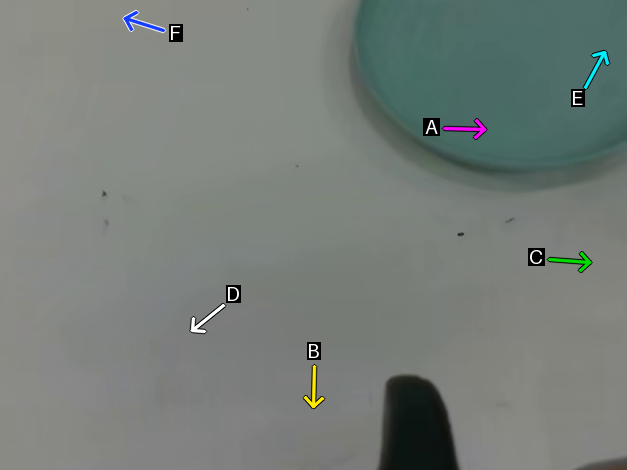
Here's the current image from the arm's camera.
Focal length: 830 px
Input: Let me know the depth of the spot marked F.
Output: 55.8 centimetres
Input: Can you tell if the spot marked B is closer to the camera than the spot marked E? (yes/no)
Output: yes
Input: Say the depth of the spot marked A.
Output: 50.0 centimetres
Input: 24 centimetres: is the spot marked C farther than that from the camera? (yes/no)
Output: yes
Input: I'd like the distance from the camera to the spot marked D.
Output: 45.9 centimetres
